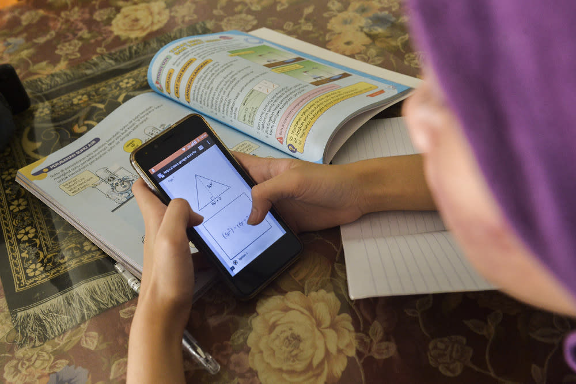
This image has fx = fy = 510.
The open textbook at (x=235, y=110) and the spot at pixel (x=242, y=268): which one is nearer to the camera? Tell me briefly.
=> Looks like the spot at pixel (x=242, y=268).
How far away does the spot at pixel (x=41, y=20) sit from the point where this was shot in cm? Answer in a sentence.
=> The spot at pixel (x=41, y=20) sits about 66.8 cm away.
What distance separates the smartphone from the camera in cm? Answer in a sentence.
=> I'd say 40.6 cm.
Checking: how far is the open textbook at (x=235, y=110) from the smartphone at (x=218, y=204) in cm? Tell me briefly.
=> Somewhere around 11.8 cm.
How far back from the lens is the lined notebook paper at (x=400, y=233) in cm? Answer in a sentence.
=> I'd say 40.4 cm.
Depth of the pen from the viewer in cm? Tell me briefly.
=> 35.5 cm.
Guess how far the spot at pixel (x=122, y=217) is from the lens. Give it in cm. Tell me briefly.
=> Somewhere near 43.0 cm.
What's the 3D distance the lined notebook paper at (x=400, y=233) to the pen at (x=186, y=336) in cm? Tell me briefly.
=> approx 18.0 cm
